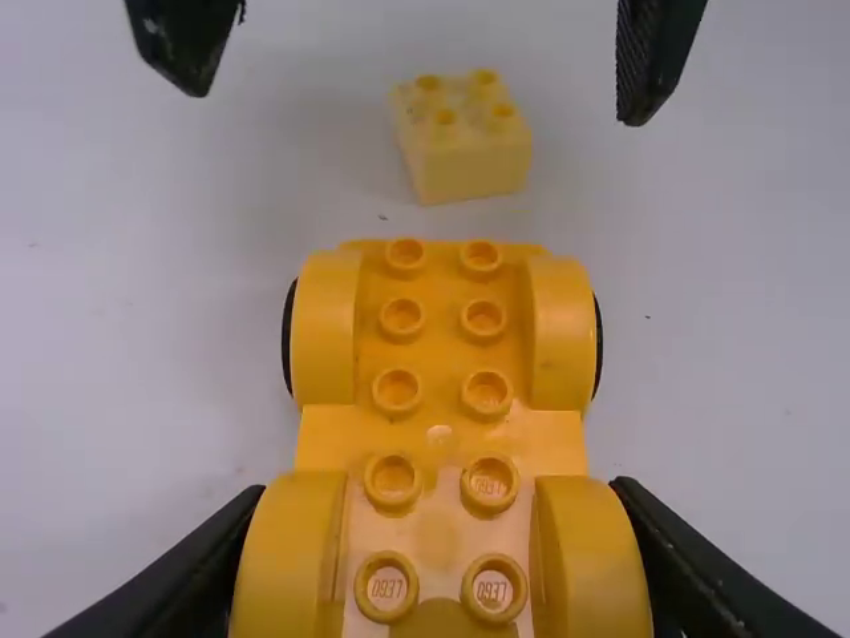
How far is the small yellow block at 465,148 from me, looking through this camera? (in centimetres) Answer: 13.7
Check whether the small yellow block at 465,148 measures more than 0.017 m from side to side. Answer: Yes.
